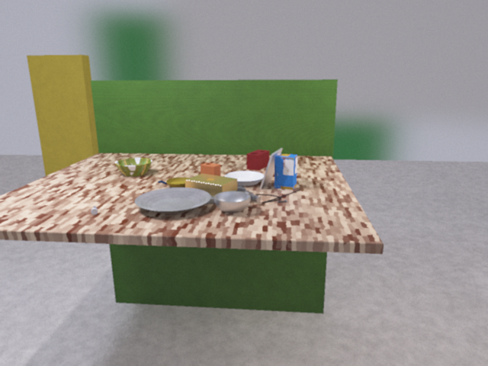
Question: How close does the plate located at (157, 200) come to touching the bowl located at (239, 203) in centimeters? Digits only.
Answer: 1.9

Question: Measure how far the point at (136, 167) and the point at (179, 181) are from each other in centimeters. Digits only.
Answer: 19.7

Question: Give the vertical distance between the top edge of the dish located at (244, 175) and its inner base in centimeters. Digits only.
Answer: 1.9

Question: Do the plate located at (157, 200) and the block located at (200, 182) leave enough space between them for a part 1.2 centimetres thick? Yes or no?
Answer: Yes

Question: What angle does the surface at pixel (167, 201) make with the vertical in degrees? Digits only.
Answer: 89

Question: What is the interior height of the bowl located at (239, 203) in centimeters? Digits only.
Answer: 3.6

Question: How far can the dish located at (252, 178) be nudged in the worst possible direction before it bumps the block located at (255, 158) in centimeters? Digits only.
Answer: 11.5

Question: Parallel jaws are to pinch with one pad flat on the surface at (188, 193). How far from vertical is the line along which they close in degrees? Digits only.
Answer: 25

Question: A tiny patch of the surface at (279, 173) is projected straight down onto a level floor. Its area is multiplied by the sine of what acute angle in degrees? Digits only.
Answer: 0

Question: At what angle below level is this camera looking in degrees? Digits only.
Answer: 16

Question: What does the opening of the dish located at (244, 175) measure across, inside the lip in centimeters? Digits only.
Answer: 13.7

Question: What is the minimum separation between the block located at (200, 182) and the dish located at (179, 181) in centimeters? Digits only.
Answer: 1.9

